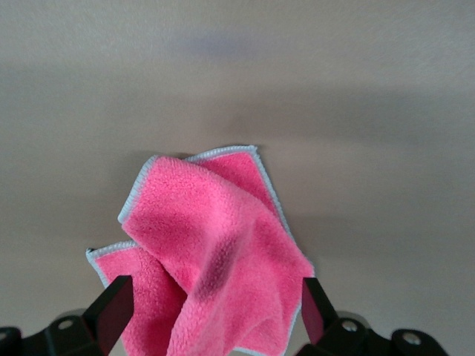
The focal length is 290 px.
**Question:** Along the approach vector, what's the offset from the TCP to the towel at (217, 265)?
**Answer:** 1.4 cm

